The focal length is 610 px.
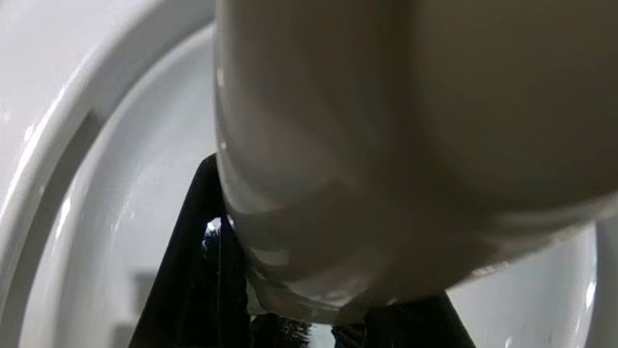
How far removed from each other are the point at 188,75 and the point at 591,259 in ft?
0.775

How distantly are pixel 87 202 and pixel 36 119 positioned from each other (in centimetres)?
7.4

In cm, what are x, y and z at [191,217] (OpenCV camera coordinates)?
(-2.0, 0.7, 10.2)

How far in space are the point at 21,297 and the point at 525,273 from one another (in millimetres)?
275

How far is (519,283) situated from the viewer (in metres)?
0.370

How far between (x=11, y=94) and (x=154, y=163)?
4.50 inches

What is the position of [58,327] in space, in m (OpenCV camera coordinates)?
(-0.129, 0.079, 0.299)

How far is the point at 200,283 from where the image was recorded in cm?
9.3

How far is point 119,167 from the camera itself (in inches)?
12.65

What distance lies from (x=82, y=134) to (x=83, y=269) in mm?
82

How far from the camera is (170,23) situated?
278 millimetres

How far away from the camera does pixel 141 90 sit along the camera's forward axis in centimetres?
30.5

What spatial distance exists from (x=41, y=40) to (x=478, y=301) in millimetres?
286

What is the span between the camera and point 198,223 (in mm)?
102

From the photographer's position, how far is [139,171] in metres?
0.339

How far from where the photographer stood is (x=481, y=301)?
38.4 centimetres

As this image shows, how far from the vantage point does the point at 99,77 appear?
258 millimetres

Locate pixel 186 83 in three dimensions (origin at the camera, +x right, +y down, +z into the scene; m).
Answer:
(-0.068, -0.049, 0.332)
